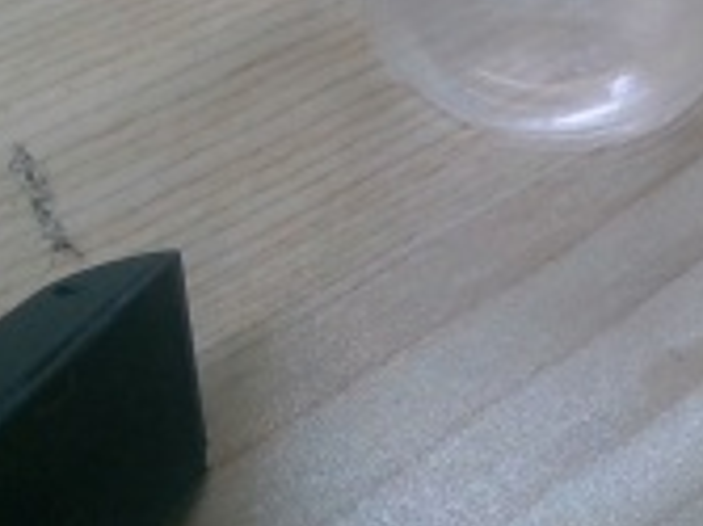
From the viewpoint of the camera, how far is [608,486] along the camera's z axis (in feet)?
0.31

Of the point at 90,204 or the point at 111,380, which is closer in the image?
the point at 111,380

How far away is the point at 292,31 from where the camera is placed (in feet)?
0.42

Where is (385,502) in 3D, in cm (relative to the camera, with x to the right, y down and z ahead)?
(0.4, 2.5, 9.9)

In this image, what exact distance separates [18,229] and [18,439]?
0.06 meters

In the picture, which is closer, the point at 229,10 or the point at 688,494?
the point at 688,494

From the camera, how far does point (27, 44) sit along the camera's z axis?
13.4 cm

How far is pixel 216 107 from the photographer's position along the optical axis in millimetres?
124

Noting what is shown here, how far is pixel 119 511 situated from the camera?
7.9cm

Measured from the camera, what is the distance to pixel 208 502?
0.10 meters

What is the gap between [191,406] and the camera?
91mm

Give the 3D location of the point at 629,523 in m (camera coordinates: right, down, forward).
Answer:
(0.029, 0.027, 0.093)

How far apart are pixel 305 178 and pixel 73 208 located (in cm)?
2.8

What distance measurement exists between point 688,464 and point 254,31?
0.261 feet

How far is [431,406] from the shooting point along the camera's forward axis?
0.335ft

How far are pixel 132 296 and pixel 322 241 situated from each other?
0.118ft

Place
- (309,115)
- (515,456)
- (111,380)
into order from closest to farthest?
(111,380)
(515,456)
(309,115)

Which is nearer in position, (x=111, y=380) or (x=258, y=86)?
(x=111, y=380)

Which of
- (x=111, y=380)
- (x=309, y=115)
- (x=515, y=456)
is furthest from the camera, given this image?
(x=309, y=115)

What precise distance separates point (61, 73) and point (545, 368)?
0.249ft

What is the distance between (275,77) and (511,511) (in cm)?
6.4

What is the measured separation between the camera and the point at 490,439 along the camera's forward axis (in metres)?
0.10

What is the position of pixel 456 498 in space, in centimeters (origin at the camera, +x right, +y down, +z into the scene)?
(1.1, 2.5, 9.7)
